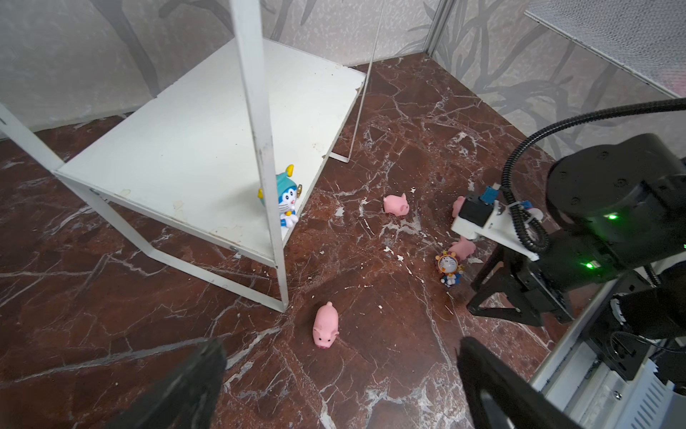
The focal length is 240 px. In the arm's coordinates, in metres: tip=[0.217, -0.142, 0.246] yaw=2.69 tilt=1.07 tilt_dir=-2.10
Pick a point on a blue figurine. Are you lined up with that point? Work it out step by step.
Blue figurine: pixel (288, 200)
Spot straight below the gripper: (310, 378)
Offset right in the image ≈ -0.032 m
Offset up in the image ≈ 0.098 m
Image right, in the arm's axes = (cos(yaw), sin(yaw)) = (cos(2.69), sin(2.69)) = (-0.900, 0.436)
Image up, in the arm's axes = (-sin(yaw), cos(yaw)) = (-0.436, -0.900)
Move = offset right · image right + offset up · image up = -0.032 · (-0.900, 0.436) + 0.098 · (-0.436, -0.900) = (-0.014, -0.102) m
Goal = tip + move = (0.217, -0.142) + (-0.014, -0.102) = (0.203, -0.244) m
Length of the move = √((-0.014)² + (-0.102)²) = 0.103 m
Lined up (within 0.02 m)? 0.103 ≥ 0.02, so no
